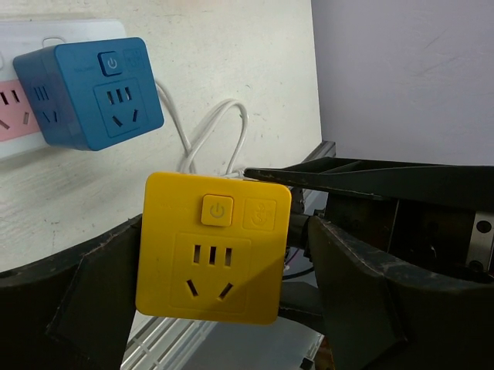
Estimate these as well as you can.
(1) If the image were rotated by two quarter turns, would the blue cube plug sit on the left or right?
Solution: right
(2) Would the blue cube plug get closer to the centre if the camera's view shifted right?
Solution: no
